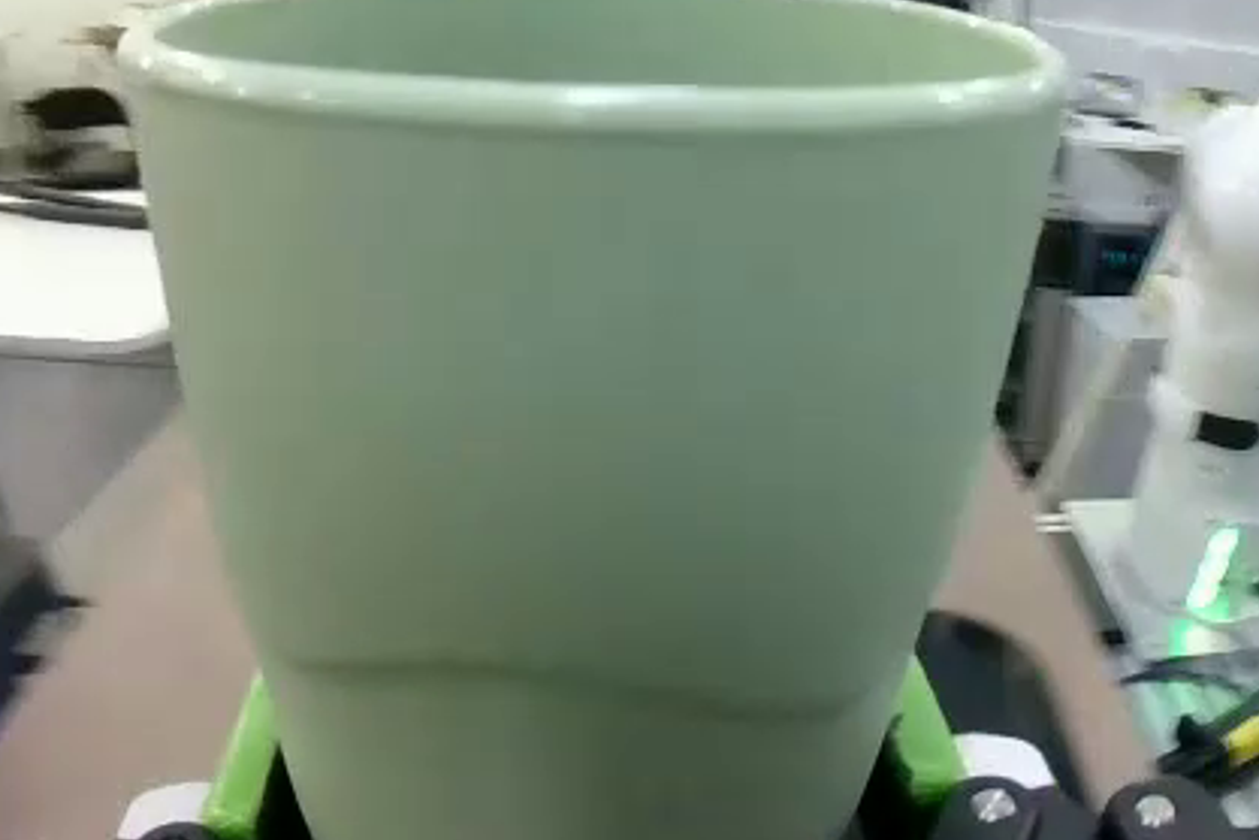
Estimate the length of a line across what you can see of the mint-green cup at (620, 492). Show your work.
True size ≈ 5.7 cm
Edge pixels: (209, 484), (963, 500)
Size in pixels = sqrt((963 - 209)^2 + (500 - 484)^2) = 754 px
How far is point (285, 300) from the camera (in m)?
0.065
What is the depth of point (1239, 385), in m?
0.721
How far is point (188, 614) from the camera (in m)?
0.601
